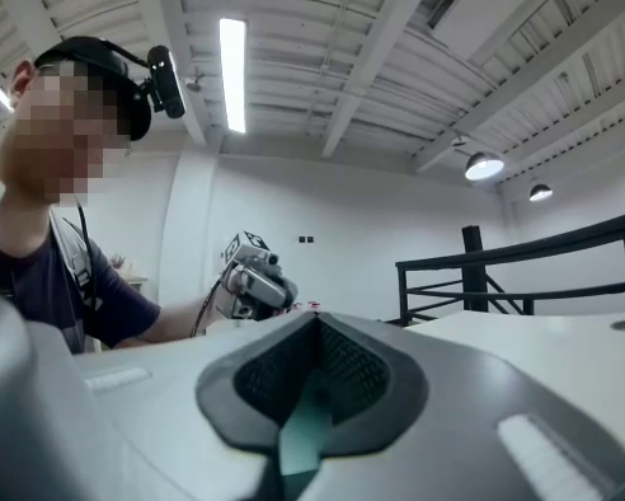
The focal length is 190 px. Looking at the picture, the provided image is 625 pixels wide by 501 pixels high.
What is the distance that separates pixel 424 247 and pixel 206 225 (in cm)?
344.9

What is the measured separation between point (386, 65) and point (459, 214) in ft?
10.141

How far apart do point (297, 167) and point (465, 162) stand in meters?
3.459

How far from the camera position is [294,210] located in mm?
2719

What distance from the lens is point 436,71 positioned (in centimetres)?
135.5

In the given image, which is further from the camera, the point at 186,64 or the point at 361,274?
the point at 361,274

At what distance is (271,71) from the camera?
5.059ft

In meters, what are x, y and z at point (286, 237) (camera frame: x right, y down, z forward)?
(-0.367, -0.184, 2.687)

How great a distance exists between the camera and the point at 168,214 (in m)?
2.300

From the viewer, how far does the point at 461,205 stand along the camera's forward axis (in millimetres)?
3224

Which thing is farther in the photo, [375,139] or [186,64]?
[375,139]

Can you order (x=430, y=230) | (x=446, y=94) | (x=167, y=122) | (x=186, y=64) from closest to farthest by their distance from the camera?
1. (x=186, y=64)
2. (x=446, y=94)
3. (x=167, y=122)
4. (x=430, y=230)

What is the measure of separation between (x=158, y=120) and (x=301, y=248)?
298.2 centimetres

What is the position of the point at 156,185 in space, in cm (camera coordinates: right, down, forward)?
(-236.9, -90.3, 236.3)

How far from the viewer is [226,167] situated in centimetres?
259.1

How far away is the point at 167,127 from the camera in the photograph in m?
2.283

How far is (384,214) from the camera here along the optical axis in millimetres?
2931
